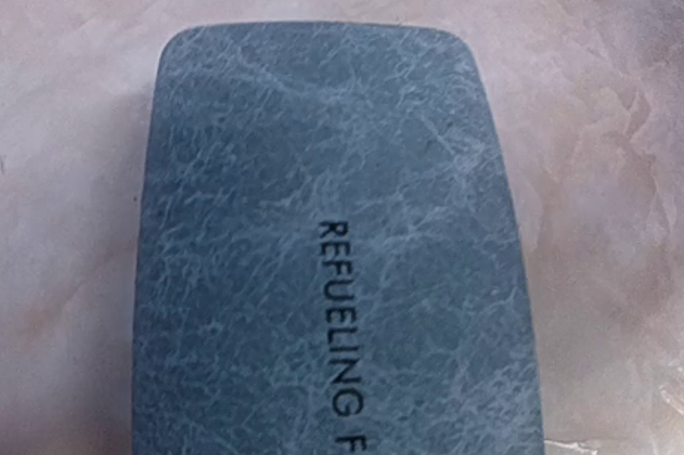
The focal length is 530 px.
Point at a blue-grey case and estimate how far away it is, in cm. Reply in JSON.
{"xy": [339, 430], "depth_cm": 7.6}
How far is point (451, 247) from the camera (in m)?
0.084
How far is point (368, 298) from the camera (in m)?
0.081
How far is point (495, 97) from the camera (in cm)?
13.5
